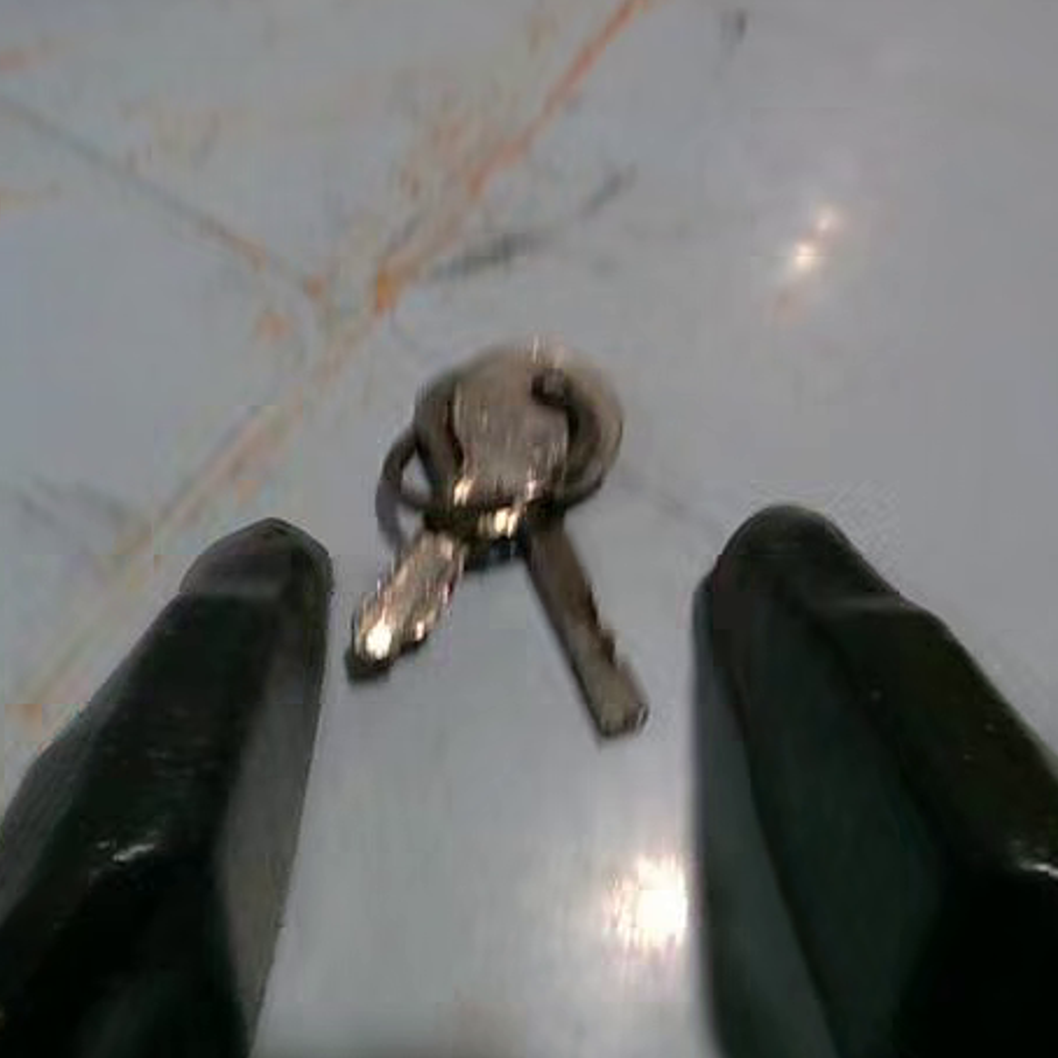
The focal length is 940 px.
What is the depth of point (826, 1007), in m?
0.080
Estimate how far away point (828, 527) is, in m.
0.105
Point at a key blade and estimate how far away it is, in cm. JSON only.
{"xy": [609, 686], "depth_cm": 9.9}
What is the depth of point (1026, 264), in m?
0.135
